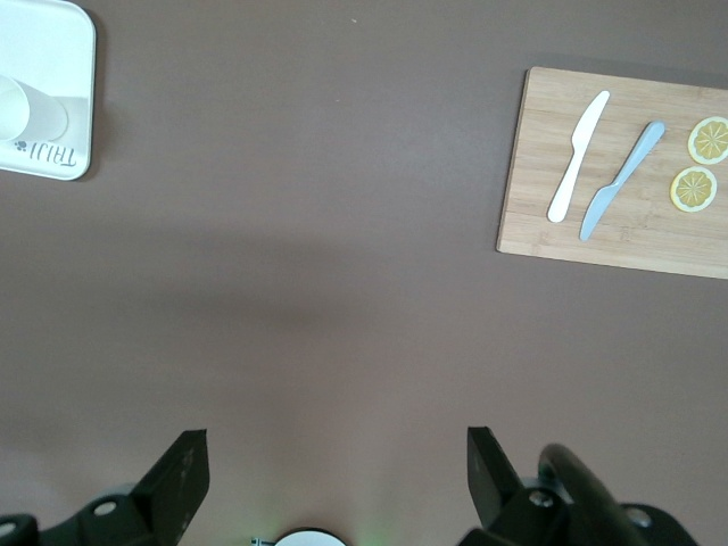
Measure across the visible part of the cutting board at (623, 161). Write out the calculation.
Physical size ≈ 24.2 cm
Edges: (611, 265), (634, 79)
Size in the image = √((634 - 611)² + (265 - 79)²) = 187 px
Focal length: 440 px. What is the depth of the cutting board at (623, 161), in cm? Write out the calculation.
Distance from the camera = focal length × physical size / size in the image = 440 × 24.2 / 187 = 56.9 cm
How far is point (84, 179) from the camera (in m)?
0.599
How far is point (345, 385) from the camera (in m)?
0.652
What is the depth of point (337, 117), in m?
0.580
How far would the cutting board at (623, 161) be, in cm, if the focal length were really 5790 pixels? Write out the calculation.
Distance from the camera = focal length × physical size / size in the image = 5790 × 24.2 / 187 = 749.3 cm
